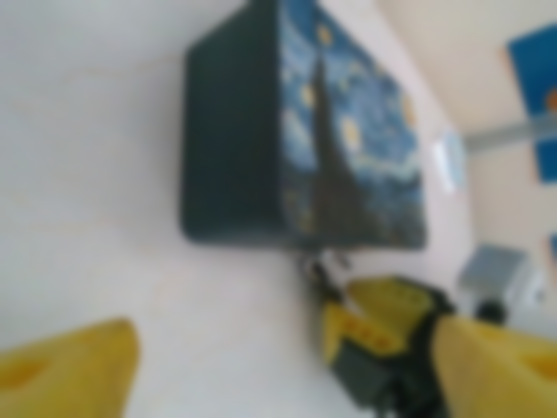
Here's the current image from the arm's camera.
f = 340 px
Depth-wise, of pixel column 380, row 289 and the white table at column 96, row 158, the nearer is the white table at column 96, row 158.
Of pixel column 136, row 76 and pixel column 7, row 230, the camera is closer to pixel column 7, row 230.
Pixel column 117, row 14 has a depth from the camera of 17.6 centimetres.
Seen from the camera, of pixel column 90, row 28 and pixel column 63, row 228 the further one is pixel column 90, row 28.
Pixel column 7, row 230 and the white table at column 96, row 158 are 4.6 centimetres apart.
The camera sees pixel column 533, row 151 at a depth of 73.5 centimetres.
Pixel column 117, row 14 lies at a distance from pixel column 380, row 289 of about 23.9 centimetres.
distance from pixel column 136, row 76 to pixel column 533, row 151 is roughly 84.1 centimetres
